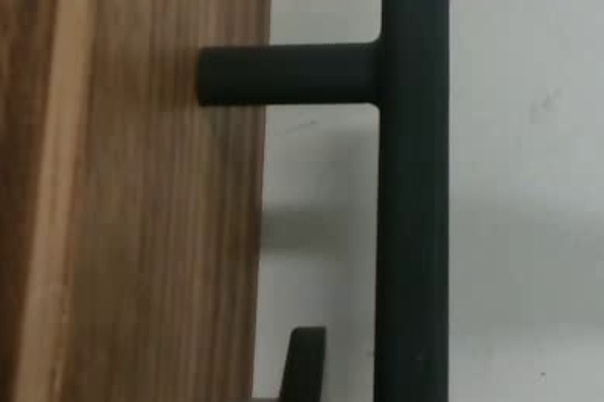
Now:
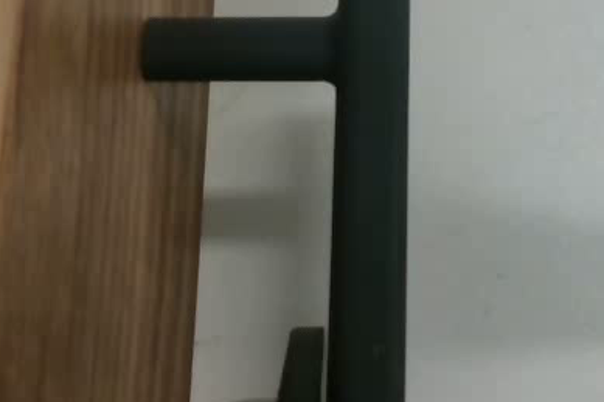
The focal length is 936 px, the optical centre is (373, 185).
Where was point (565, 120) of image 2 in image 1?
out of view
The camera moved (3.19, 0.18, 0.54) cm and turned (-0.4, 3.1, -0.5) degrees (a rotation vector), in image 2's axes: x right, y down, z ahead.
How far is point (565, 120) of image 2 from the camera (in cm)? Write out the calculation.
In image 1: out of view, so can't triangulate
Depth by eye: about 25.4 cm
